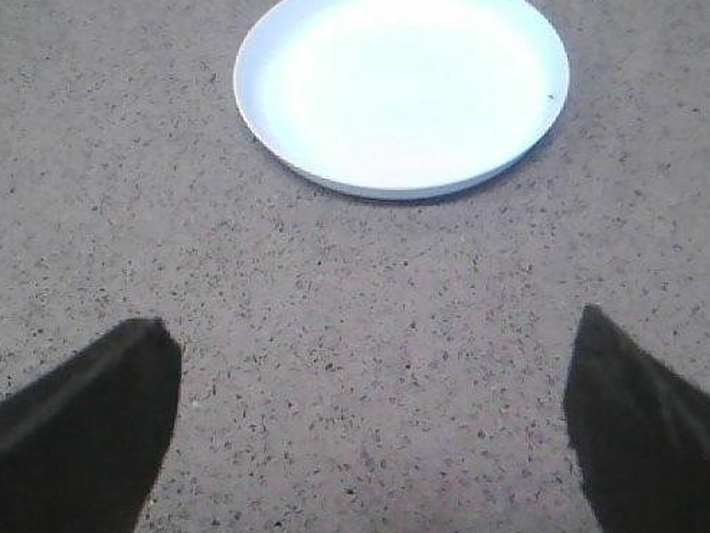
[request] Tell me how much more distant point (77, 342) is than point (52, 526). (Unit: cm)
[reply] 23.8 cm
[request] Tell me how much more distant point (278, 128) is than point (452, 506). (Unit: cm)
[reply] 11.2 cm
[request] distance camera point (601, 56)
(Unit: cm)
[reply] 40.4 cm
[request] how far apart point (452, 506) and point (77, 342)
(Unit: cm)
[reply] 17.6 cm
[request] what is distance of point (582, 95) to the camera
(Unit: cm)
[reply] 38.7 cm
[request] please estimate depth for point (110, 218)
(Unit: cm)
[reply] 35.9 cm
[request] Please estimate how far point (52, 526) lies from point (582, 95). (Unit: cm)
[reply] 36.6 cm
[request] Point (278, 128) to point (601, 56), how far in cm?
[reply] 19.3 cm
